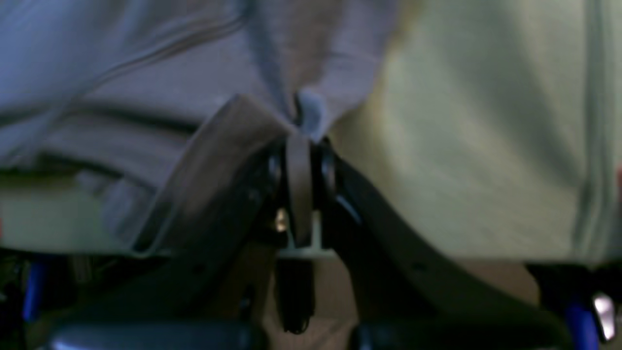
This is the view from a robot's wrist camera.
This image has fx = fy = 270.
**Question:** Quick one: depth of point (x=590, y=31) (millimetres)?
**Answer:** approximately 111 mm

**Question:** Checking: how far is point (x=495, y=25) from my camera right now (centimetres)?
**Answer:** approximately 11.7 cm

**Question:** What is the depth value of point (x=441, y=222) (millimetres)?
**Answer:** approximately 126 mm

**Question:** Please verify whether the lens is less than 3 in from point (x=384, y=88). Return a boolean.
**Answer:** false

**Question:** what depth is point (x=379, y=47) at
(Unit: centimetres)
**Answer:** approximately 12.5 cm

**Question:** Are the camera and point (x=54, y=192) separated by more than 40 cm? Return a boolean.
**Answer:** false

